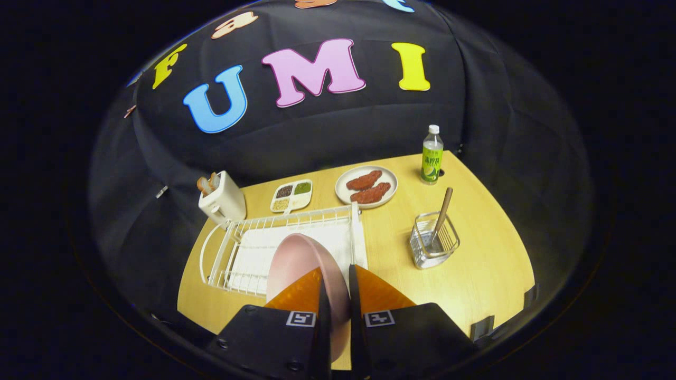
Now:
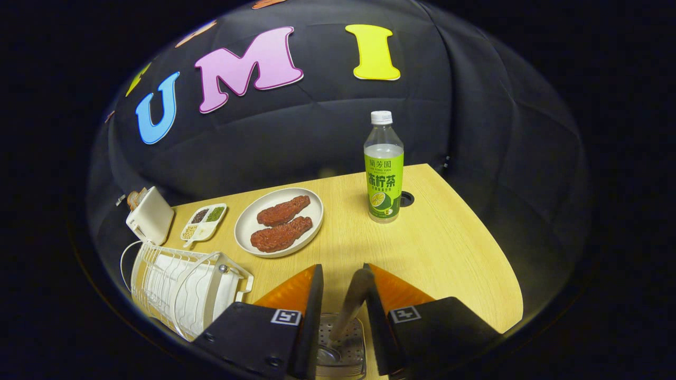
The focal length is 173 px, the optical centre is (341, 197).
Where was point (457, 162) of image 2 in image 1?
[468, 149]
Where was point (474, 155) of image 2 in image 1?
[480, 145]
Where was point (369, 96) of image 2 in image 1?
[410, 102]
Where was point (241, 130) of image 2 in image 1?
[316, 123]
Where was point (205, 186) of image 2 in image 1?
[277, 167]
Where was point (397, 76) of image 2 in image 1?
[428, 87]
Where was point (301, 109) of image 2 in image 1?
[364, 110]
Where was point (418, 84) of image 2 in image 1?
[442, 92]
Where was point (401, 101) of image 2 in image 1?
[430, 105]
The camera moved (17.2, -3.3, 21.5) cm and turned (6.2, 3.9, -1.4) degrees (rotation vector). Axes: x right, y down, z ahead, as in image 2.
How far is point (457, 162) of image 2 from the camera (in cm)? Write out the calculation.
Match in image 1: (468, 149)
Lens distortion: too large to triangulate
Depth ≈ 60.7 cm
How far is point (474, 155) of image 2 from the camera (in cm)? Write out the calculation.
Match in image 1: (480, 145)
Lens distortion: too large to triangulate
Depth ≈ 50.4 cm
